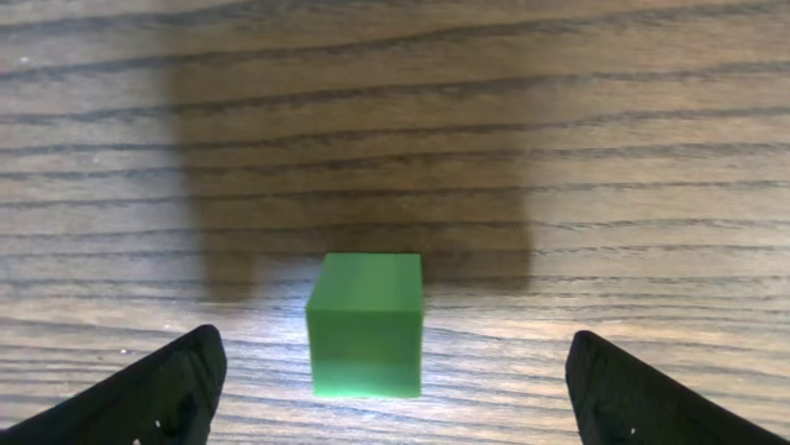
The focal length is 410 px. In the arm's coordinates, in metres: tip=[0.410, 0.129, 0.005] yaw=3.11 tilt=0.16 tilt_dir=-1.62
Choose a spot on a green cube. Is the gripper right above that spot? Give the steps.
Green cube: at (365, 324)
Where the gripper would land: (394, 351)
Offset right in the image ~ -0.007 m
Offset up in the image ~ 0.011 m
Image right, in the arm's axes = (cos(yaw), sin(yaw)) = (cos(3.11), sin(3.11)) = (-1.000, 0.032)
Image up, in the arm's axes = (-sin(yaw), cos(yaw)) = (-0.032, -1.000)
Move = offset right * image right + offset up * image up = -0.007 * (-1.000, 0.032) + 0.011 * (-0.032, -1.000) = (0.007, -0.011) m
Goal = tip + move = (0.410, 0.129) + (0.007, -0.011) = (0.417, 0.118) m
Distance to move = sqrt(0.007**2 + (-0.011)**2) = 0.013 m
Lined up (within 0.02 m)? 0.013 < 0.02, so yes
